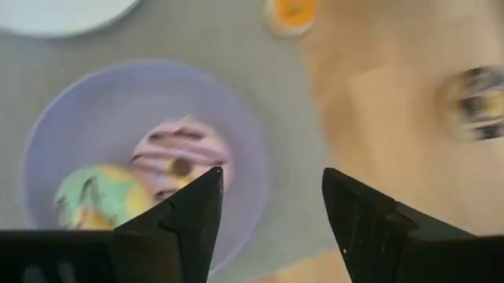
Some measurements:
### How far from the tips of my gripper is the purple plate seen at (93, 124)?
Approximately 19.7 cm.

### Would the gripper still be short of the pink donut seen at (183, 148) after advancing 6.3 cm in the direction it points? True or false?
True.

### Sideways distance, fingertips to the pink donut seen at (183, 148)?
7.0 cm to the left.

